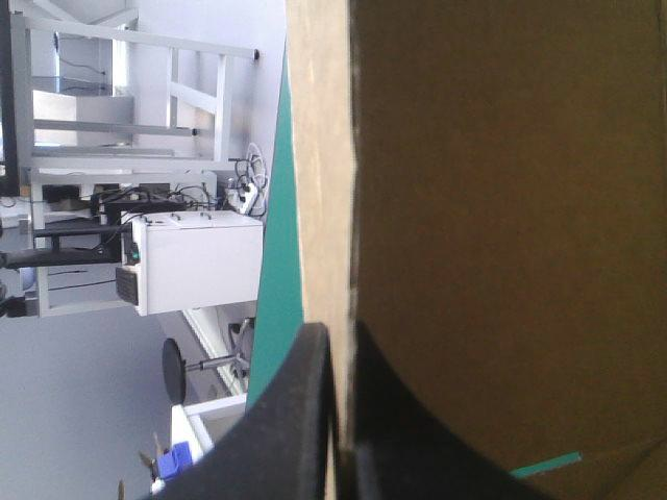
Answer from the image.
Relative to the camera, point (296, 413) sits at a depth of 8 cm.
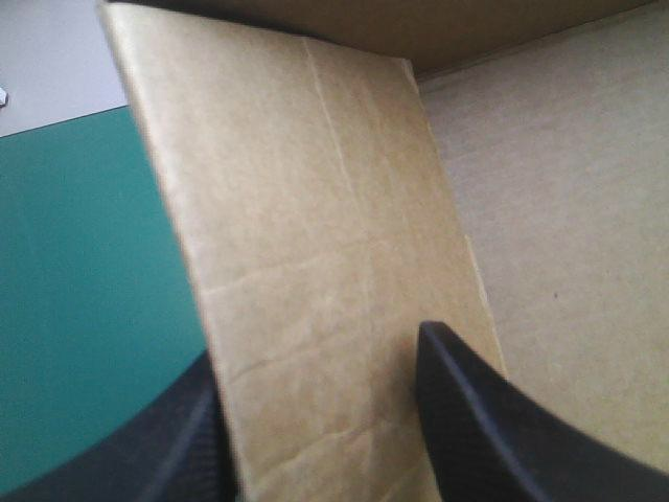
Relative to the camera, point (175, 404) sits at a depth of 8 cm.
